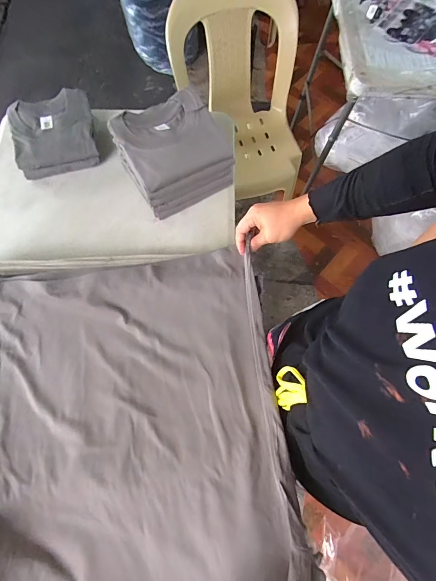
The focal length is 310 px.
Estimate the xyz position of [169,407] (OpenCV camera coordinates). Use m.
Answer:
(-0.083, 0.197, 0.528)

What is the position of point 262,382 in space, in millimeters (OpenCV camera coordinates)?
(74, 154, 532)

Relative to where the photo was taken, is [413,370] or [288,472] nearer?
[413,370]

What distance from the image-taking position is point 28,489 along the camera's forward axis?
0.474m

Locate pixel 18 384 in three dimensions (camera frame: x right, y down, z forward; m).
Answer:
(-0.351, 0.163, 0.534)

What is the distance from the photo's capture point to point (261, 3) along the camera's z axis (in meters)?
0.957

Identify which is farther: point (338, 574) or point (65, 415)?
point (338, 574)

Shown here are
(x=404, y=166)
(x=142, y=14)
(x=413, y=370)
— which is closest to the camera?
(x=413, y=370)

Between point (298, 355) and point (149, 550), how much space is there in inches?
14.07

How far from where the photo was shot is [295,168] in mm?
1135

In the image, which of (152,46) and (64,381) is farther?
(152,46)

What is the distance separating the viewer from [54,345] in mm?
545

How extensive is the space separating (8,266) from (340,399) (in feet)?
1.997

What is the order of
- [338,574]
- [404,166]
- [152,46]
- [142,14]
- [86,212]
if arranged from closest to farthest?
1. [404,166]
2. [86,212]
3. [338,574]
4. [142,14]
5. [152,46]

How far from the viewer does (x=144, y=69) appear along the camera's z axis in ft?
6.382

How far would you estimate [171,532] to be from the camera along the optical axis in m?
0.469

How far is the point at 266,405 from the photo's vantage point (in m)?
0.522

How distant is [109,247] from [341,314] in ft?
1.680

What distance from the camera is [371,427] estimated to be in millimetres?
265

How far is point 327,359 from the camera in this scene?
0.352 m

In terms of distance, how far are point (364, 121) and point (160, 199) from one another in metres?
1.330

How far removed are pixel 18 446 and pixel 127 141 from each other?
1.892ft

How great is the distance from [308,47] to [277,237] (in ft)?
7.439
